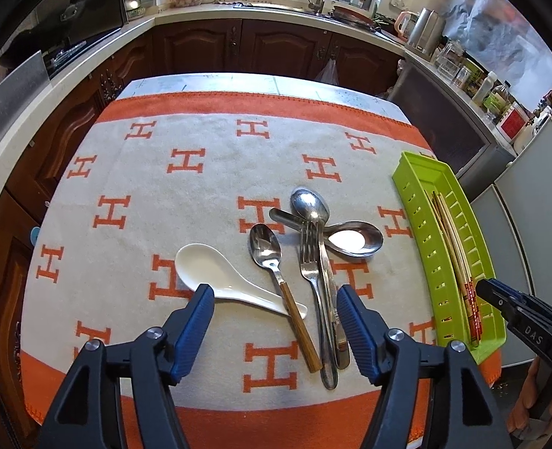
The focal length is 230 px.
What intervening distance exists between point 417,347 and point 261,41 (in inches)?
40.01

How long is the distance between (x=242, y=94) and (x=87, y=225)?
328mm

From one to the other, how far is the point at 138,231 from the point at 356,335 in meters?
0.221

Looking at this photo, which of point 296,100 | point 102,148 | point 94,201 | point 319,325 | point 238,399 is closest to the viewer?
point 238,399

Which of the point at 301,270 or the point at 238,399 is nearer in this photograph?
the point at 238,399

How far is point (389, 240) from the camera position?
0.253 meters

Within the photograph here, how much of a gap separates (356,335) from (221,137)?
0.953 ft

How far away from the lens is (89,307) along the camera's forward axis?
0.159 m

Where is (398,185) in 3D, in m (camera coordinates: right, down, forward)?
(0.179, -0.058, 0.296)

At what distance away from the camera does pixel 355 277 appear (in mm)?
223

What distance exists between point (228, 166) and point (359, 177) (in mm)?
175

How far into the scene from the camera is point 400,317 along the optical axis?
0.206 meters

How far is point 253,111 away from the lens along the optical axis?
337mm

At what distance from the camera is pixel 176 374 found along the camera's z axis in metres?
0.059

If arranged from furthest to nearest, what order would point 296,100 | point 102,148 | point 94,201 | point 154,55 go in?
point 154,55, point 296,100, point 102,148, point 94,201

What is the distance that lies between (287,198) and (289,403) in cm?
21.1

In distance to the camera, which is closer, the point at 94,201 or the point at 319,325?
the point at 319,325

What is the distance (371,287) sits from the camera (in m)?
0.220

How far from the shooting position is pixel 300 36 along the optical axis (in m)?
0.691

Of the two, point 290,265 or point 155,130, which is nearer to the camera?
point 290,265

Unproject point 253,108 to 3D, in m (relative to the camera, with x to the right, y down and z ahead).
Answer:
(-0.036, -0.193, 0.343)

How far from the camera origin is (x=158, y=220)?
0.219 m

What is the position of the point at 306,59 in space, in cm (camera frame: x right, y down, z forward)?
(13.1, -70.8, 79.0)
